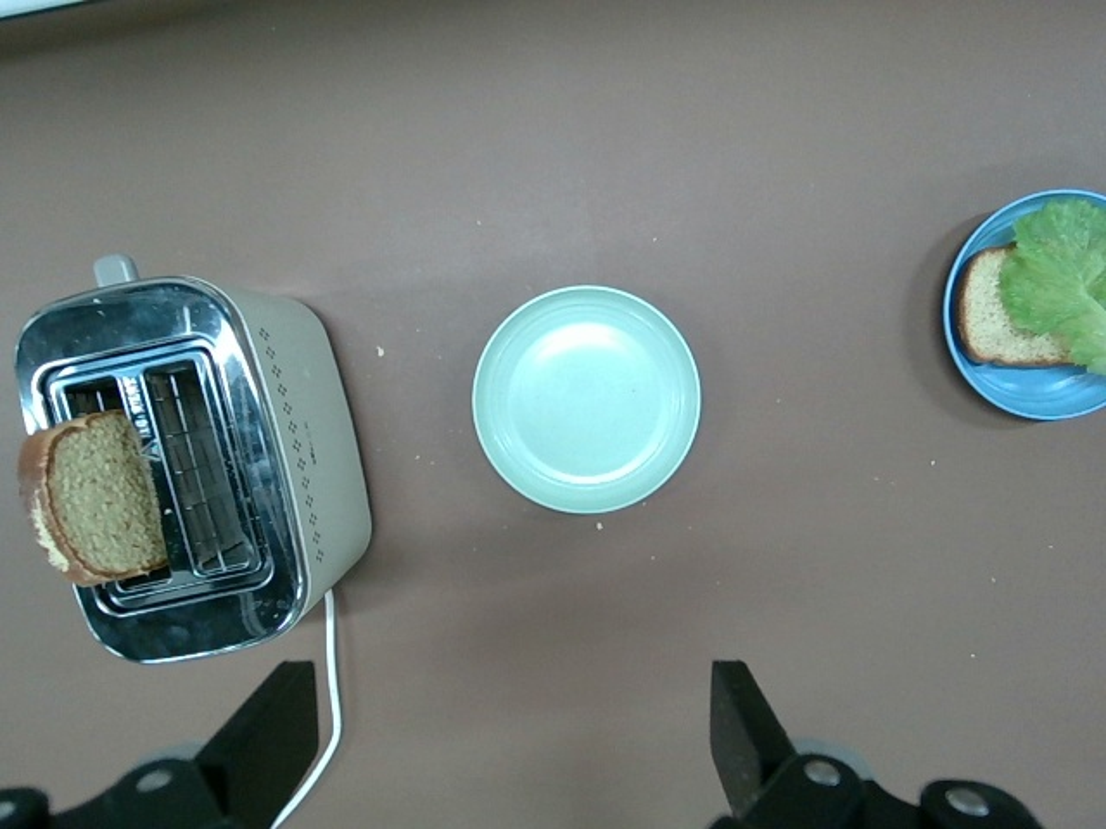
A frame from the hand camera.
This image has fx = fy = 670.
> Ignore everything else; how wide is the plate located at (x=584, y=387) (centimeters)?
Approximately 19.7 centimeters.
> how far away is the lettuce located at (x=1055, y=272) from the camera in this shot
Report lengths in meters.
Maybe 0.556 meters.
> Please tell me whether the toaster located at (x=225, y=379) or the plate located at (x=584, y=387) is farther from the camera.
The plate is further.
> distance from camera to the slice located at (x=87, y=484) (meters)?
0.404 meters.
